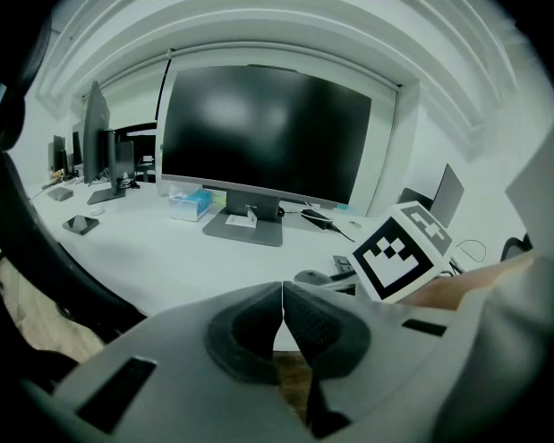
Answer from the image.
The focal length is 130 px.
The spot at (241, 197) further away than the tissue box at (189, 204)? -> Yes
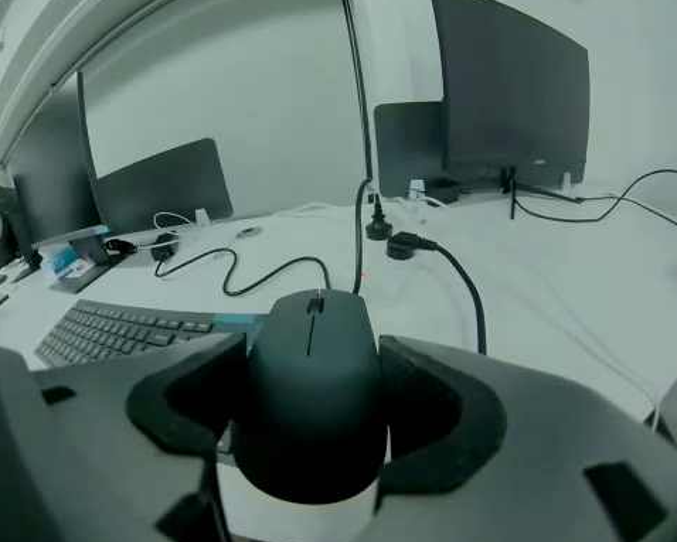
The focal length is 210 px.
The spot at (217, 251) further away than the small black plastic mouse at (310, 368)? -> Yes
